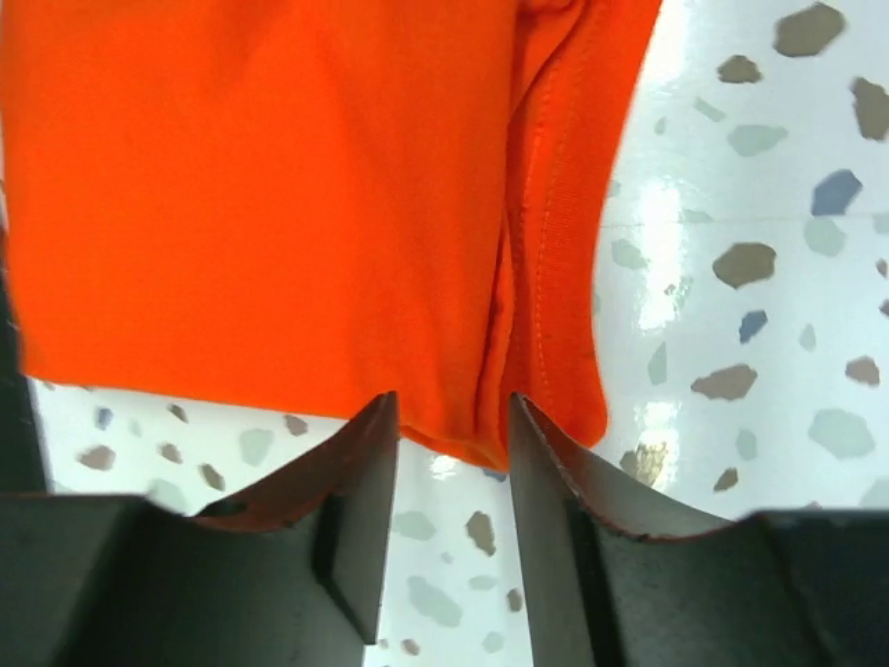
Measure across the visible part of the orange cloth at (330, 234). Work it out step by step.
True size ≈ 21.0 cm
Endpoints: (9, 234), (596, 234)
Size in the image = 596 − 9 = 587 px
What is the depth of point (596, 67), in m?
0.172
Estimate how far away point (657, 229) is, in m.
0.183
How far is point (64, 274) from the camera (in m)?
0.194
